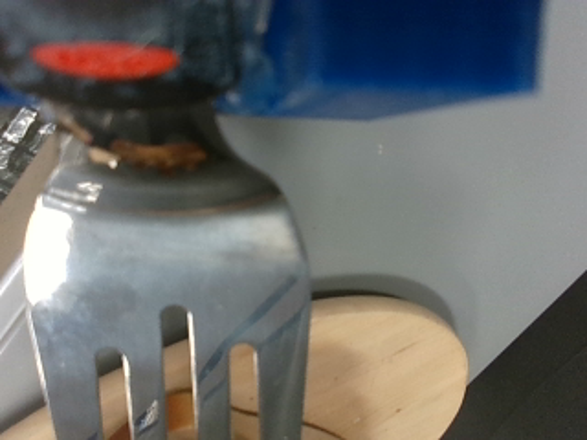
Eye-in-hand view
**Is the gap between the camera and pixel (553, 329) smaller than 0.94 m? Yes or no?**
yes

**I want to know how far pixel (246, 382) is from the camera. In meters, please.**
0.170 m or so.

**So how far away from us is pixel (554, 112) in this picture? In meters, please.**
About 0.179 m.

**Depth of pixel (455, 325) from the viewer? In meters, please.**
Approximately 0.219 m.

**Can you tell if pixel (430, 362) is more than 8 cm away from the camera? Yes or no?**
yes

